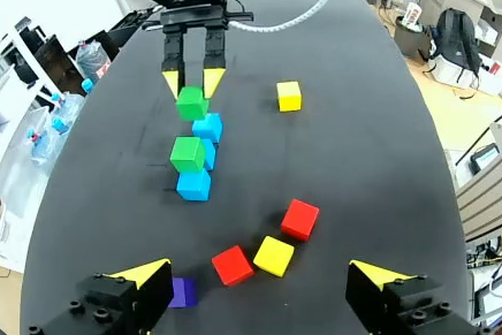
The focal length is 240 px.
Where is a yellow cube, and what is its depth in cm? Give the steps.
Position in the image: (274, 253)
Endpoints: (259, 248), (288, 263)
Apparent size = √((288 - 259)² + (263 - 248)²) = 33 px
Physical size ≈ 3.1 cm
Distance from the camera = focal length · physical size / apparent size = 240 · 3.1 / 33 = 22.5 cm
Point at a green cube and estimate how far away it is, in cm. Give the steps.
Position in the image: (190, 153)
Endpoints: (170, 154), (205, 154)
Apparent size = 205 - 170 = 35 px
Physical size ≈ 3.9 cm
Distance from the camera = focal length · physical size / apparent size = 240 · 3.9 / 35 = 26.7 cm
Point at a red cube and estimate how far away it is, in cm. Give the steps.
Position in the image: (299, 219)
Endpoints: (292, 236), (306, 203)
Apparent size = √((306 - 292)² + (236 - 203)²) = 36 px
Physical size ≈ 3.6 cm
Distance from the camera = focal length · physical size / apparent size = 240 · 3.6 / 36 = 24.0 cm
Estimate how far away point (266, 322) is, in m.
0.216
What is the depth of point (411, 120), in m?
0.315
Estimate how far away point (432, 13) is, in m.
1.182
